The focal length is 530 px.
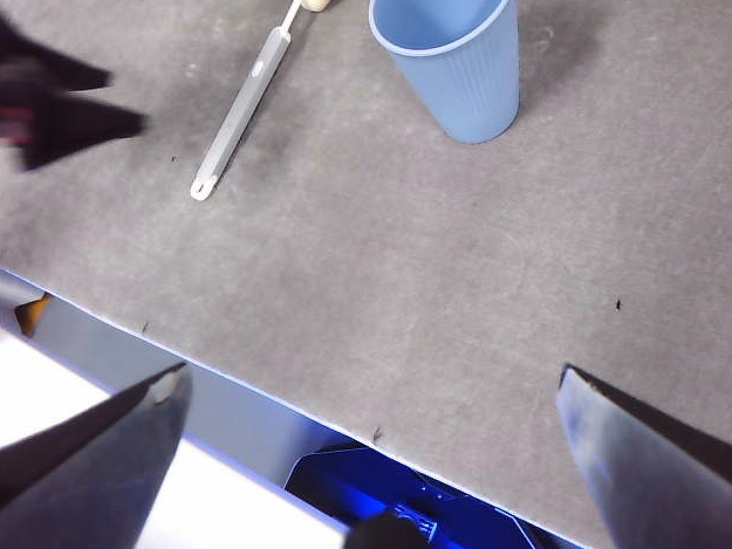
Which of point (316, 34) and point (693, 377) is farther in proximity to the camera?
point (316, 34)

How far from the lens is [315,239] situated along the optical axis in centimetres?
39.3

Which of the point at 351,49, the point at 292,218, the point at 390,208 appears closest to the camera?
the point at 390,208

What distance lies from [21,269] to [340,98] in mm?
347

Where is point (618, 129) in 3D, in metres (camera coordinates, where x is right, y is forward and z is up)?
(0.160, 0.331, 0.092)

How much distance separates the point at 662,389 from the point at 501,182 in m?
0.158

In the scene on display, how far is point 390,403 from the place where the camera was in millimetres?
330

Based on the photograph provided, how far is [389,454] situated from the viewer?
1.047 ft

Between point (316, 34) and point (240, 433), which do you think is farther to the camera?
point (316, 34)

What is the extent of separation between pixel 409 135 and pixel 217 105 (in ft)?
0.646

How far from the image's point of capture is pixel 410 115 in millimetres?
398

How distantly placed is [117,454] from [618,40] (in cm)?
38.6

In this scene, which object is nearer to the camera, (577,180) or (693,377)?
(693,377)

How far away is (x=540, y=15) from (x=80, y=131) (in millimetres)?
320

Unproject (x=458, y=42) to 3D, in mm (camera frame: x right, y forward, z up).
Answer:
(47, 267, 117)

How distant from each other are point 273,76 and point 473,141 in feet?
0.673

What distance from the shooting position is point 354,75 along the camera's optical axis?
43.3 cm

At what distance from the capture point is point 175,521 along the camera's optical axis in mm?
67

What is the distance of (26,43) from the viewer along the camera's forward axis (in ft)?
1.103

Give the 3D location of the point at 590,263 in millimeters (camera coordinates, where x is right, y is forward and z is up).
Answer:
(133, 310, 6)

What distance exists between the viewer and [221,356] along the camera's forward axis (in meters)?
0.391

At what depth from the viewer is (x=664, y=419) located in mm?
82

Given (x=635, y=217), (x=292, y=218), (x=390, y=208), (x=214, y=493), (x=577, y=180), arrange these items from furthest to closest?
(x=292, y=218)
(x=390, y=208)
(x=577, y=180)
(x=635, y=217)
(x=214, y=493)
